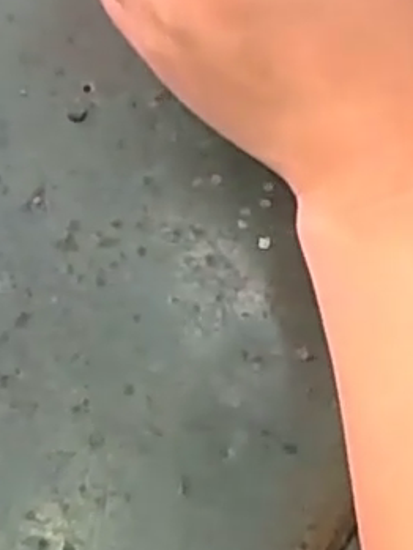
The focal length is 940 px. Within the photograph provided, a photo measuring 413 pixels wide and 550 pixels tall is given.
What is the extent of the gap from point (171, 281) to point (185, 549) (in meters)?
0.086

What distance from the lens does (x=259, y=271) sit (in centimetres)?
31.9

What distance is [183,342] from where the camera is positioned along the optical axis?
31.5 cm

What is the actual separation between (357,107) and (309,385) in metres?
0.111

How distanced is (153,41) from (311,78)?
0.050 m

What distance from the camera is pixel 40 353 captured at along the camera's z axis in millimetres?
311

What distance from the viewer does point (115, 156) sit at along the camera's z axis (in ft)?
1.062

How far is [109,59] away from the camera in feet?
1.073

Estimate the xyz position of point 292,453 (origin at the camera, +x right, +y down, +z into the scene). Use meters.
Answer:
(0.027, 0.057, 0.308)

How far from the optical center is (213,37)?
23.5 centimetres

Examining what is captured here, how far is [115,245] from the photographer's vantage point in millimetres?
320

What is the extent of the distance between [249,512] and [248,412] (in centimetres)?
3.1

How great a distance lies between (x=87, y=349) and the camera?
313 millimetres

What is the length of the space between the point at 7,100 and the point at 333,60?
0.141 meters

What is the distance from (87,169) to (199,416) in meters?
0.092

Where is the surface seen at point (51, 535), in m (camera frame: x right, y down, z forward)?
(-0.049, 0.082, 0.303)

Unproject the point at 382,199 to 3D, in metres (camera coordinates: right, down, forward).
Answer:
(0.044, -0.019, 0.238)

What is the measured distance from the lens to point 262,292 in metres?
0.318
